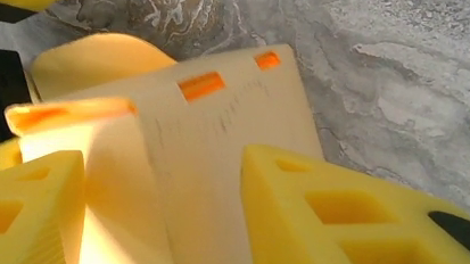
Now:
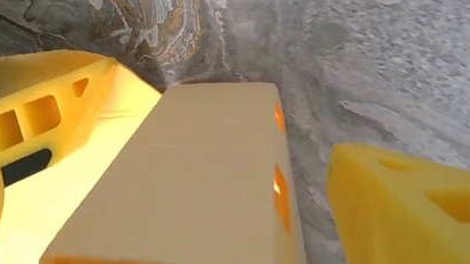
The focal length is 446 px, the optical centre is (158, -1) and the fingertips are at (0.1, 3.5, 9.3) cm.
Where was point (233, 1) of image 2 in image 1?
out of view
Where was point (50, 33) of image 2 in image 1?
[97, 28]
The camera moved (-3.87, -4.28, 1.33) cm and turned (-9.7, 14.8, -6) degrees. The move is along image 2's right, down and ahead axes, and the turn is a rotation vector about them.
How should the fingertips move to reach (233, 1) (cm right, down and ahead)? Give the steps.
Match in image 1: out of view, so can't triangulate
Depth by eye ≈ 16.6 cm
Right of the camera = (x - centre x) · depth / focal length = (233 - 158) · 16.6 / 446 = 2.8 cm
Down from the camera = (y - centre y) · depth / focal length = (1 - (-1)) · 16.6 / 446 = 0.1 cm
From the fingertips = (right, down, depth) - fingertips = (2.8, 0.1, 16.6) - (0.1, 3.5, 9.3) = (2.7, -3.4, 7.3) cm
Between the fingers? no
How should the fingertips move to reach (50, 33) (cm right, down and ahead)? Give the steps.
Match in image 1: (97, 28)
Lens distortion: small
With the camera's turn undone = (97, 28) rotated by (9.7, -14.8, 6) degrees = (-27, -62)
Parallax in y = -62 - 33 = -95 px
Pixels from centre = -62 - (-1) = -61 px
Depth = (focal length · move down - pixels from centre · move ahead) / parallax = (446 · (-4.28) - (-61) · 1.33) / (-95) = (-1908.88 - (-81.13)) / (-95) = -1827.75 / (-95) = 19.2 cm
Right of the camera = (x - centre x) · depth / focal length = (50 - 158) · 19.2 / 446 = -4.6 cm
Down from the camera = (y - centre y) · depth / focal length = (33 - (-1)) · 19.2 / 446 = 1.5 cm
From the fingertips = (right, down, depth) - fingertips = (-4.6, 1.5, 19.2) - (0.1, 3.5, 9.3) = (-4.7, -2.0, 9.9) cm
Between the fingers? no
